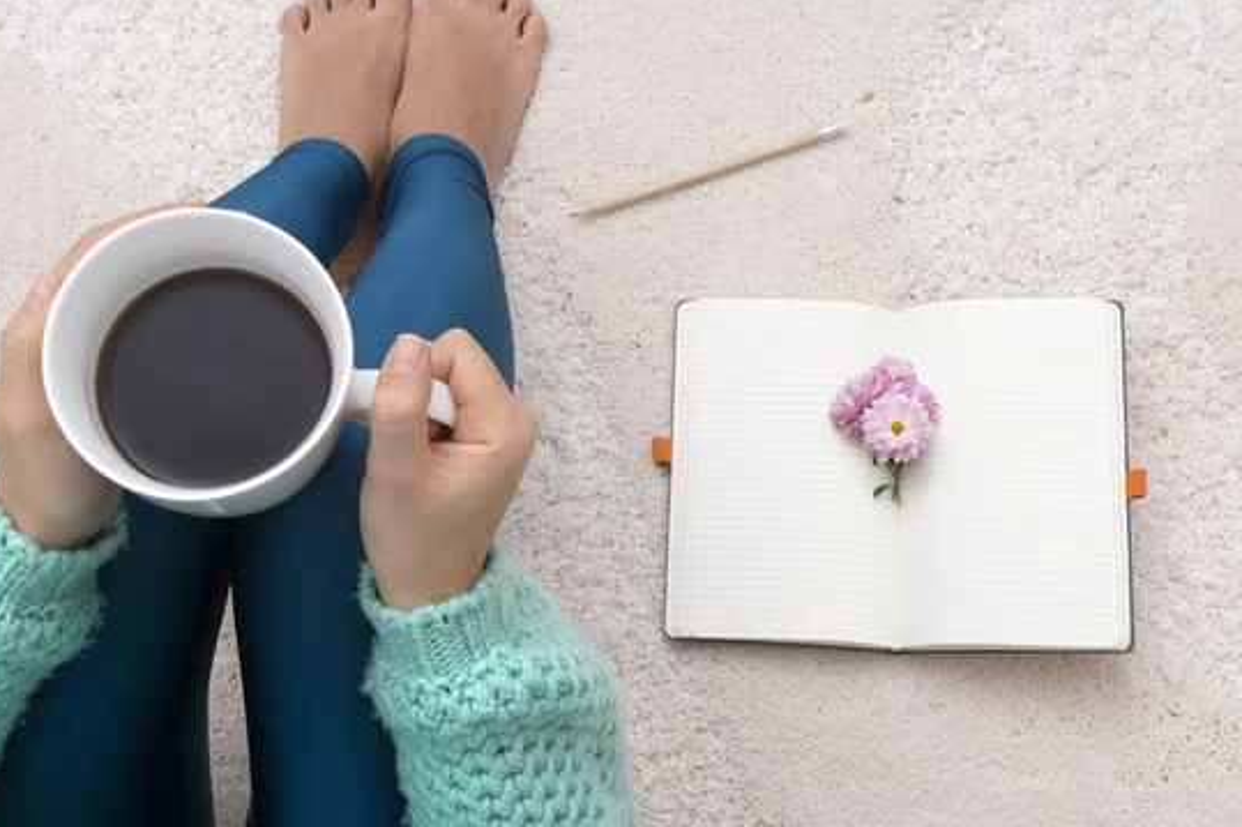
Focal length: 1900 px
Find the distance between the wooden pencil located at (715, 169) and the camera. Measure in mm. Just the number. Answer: 1069
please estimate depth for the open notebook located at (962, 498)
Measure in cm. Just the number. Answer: 101.5
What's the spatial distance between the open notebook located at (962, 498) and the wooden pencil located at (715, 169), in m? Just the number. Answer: 0.227
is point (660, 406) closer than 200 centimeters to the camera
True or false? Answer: true
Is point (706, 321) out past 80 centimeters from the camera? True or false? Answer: true
